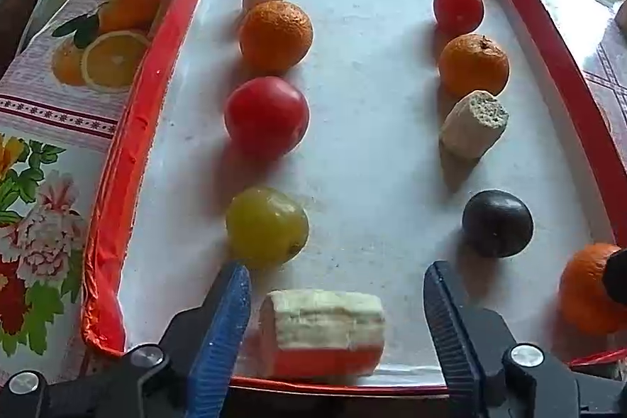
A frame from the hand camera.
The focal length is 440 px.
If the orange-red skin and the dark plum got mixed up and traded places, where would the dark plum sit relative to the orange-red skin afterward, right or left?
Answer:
Left
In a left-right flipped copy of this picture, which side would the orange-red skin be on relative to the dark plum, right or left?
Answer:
Right
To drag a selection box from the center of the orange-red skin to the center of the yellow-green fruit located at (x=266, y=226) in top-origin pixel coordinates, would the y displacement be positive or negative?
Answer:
Negative
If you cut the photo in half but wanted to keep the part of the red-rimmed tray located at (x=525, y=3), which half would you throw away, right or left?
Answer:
Left
